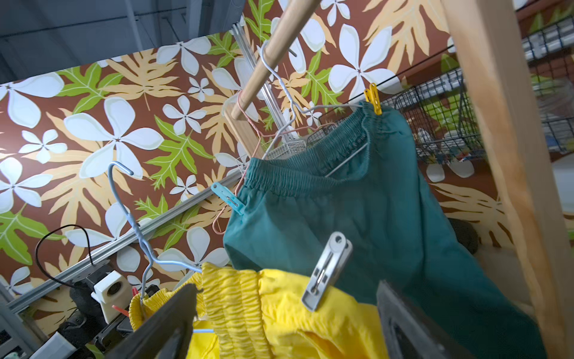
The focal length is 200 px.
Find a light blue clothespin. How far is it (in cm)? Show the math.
Position in the image: (228, 198)
Edge pixels: (213, 184), (242, 210)
Span in pixels = √((242 − 213)² + (210 − 184)²) = 39 px
Actual span ≈ 5.2 cm
Depth = focal length × actual span / span in pixels = 200 × 5.2 / 39 = 26.7 cm
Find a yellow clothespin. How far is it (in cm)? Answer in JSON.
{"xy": [372, 98], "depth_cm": 37.2}
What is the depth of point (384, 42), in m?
0.47
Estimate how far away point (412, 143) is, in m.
0.35
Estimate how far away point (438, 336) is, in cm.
6.3
